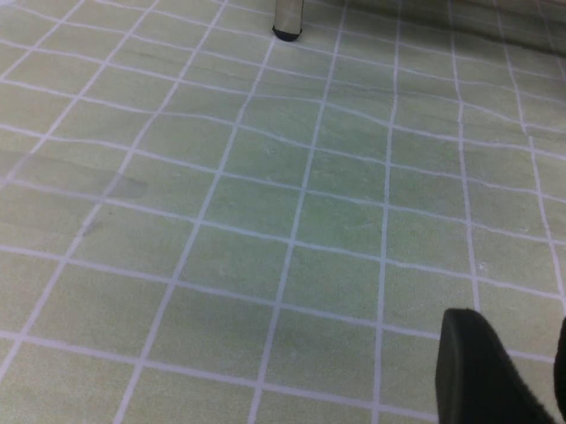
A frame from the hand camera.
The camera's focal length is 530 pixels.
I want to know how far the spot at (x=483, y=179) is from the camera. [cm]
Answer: 34.5
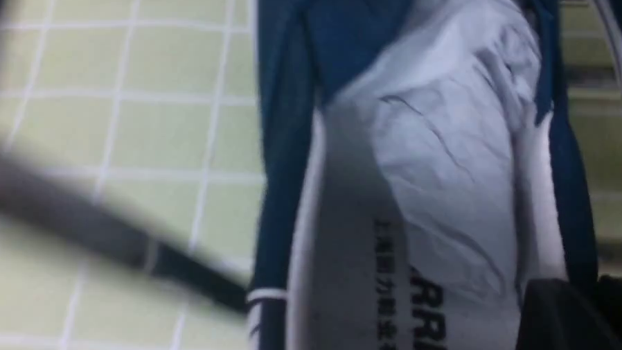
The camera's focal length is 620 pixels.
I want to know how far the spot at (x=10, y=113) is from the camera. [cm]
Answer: 31.8
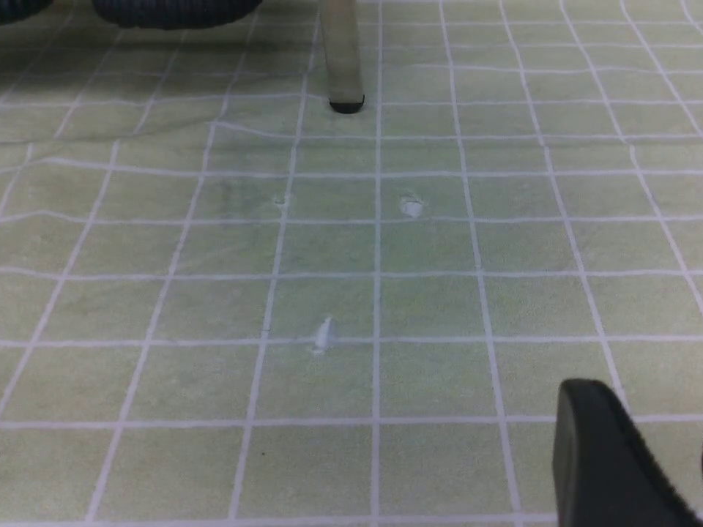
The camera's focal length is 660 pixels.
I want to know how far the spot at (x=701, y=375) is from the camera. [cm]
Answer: 28.3
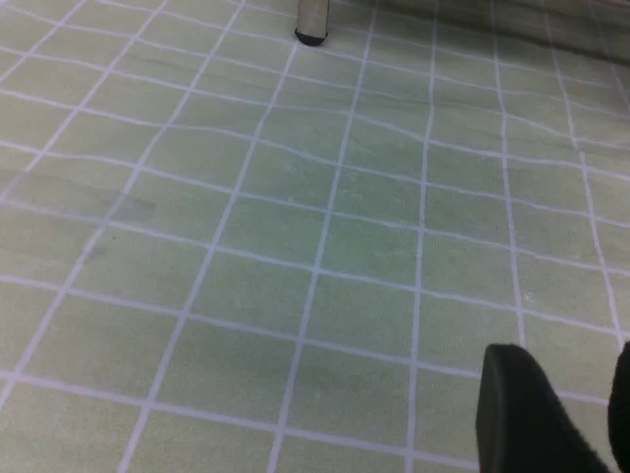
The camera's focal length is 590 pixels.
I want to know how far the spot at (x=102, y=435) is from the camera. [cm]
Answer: 21.8
